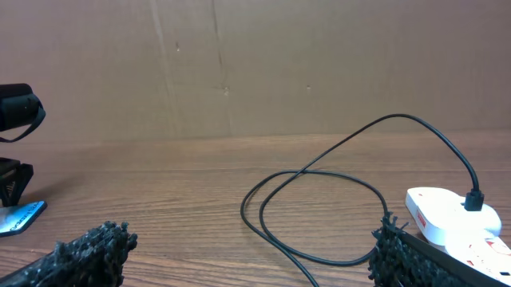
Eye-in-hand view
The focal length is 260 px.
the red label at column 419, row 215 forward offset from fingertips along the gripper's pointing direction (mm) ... 165
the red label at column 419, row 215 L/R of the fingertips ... right
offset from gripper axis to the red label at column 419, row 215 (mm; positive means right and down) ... [191, 129]
